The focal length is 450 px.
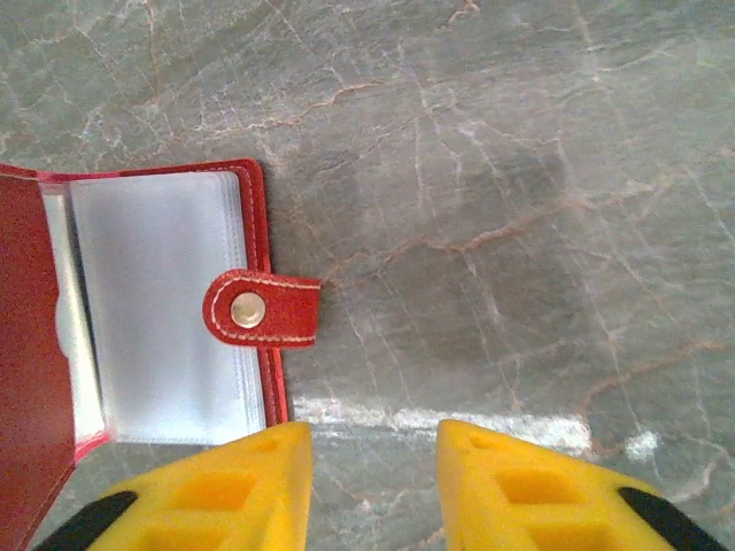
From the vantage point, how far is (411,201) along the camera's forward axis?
0.139m

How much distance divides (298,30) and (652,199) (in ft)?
0.379

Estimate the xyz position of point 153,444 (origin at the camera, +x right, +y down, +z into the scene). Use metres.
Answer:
(-0.091, 0.072, 0.186)

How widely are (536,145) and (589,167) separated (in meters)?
0.016

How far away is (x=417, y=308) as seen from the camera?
144mm

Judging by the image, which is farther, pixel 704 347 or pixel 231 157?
pixel 231 157

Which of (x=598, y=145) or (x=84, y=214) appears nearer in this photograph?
(x=598, y=145)

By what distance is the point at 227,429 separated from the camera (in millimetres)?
164

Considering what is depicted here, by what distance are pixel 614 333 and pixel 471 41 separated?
0.093m

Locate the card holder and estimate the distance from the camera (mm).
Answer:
(162, 332), 164 mm

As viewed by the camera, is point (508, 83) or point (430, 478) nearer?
point (508, 83)

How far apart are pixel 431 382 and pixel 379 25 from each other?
112mm

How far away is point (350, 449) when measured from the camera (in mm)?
159

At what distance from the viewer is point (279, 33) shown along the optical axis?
0.142m

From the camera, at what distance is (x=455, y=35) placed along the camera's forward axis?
0.127 metres

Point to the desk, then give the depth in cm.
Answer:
(516,173), 12.9 cm

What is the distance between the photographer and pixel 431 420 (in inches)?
5.86

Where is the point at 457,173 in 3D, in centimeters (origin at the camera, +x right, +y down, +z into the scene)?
(2.5, -2.9, 13.4)

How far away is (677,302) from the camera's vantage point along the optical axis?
4.84 inches
